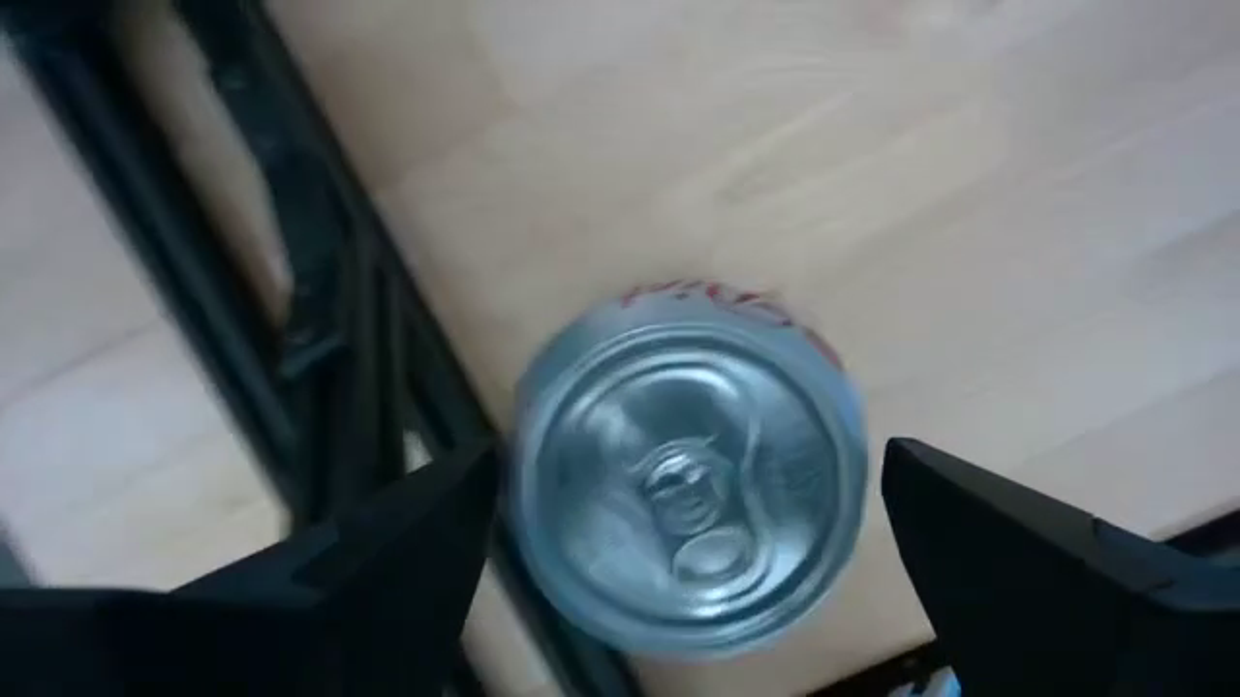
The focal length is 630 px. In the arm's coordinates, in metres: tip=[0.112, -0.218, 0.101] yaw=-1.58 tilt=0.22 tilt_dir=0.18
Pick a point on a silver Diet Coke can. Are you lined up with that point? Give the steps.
Silver Diet Coke can: pixel (690, 457)
Where the gripper would land: (683, 464)
Offset right in the picture ≈ 0.002 m
Offset up in the picture ≈ 0.001 m
Picture right, in the arm's axes = (cos(yaw), sin(yaw)) = (cos(-1.58), sin(-1.58)) = (-0.009, -1.000)
Picture up, in the arm's axes = (-sin(yaw), cos(yaw)) = (1.000, -0.009)
Move = offset right · picture right + offset up · picture up = 0.002 · (-0.009, -1.000) + 0.001 · (1.000, -0.009) = (0.001, -0.002) m
Goal = tip + move = (0.112, -0.218) + (0.001, -0.002) = (0.113, -0.220) m
Distance to move = √(0.001² + (-0.002)²) = 0.002 m
Lined up (within 0.02 m)? 0.002 < 0.02, so yes
